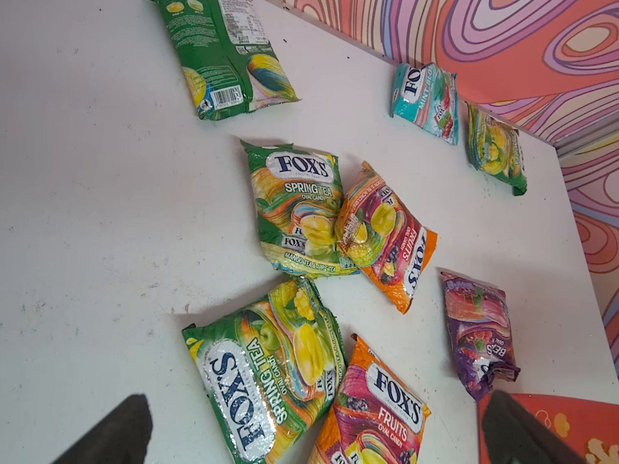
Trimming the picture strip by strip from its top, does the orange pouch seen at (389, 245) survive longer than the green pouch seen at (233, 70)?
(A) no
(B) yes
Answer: B
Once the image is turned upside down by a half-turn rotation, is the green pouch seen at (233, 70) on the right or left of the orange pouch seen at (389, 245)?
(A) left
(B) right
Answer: B
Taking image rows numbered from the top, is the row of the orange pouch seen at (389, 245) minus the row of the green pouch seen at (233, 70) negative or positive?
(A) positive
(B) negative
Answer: A
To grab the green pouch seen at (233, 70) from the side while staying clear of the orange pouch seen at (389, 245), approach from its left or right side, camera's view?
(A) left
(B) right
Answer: A
